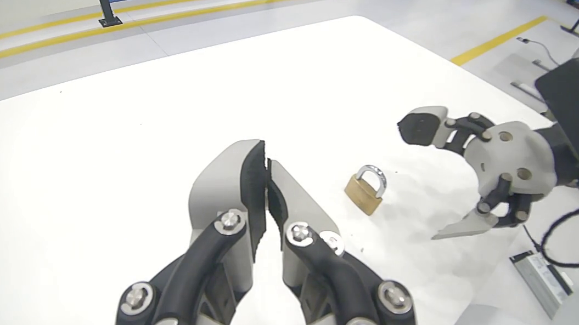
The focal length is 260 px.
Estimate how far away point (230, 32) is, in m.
1.906
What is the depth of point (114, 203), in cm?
30.1
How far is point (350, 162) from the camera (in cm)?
37.9
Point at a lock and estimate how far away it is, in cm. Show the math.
Position in the image: (365, 189)
Opposite edges: (353, 175), (381, 200)
Span in pixels = √((381 − 353)² + (200 − 175)²) = 38 px
True span ≈ 4.3 cm
Depth = focal length × true span / span in pixels = 260 × 4.3 / 38 = 29.4 cm
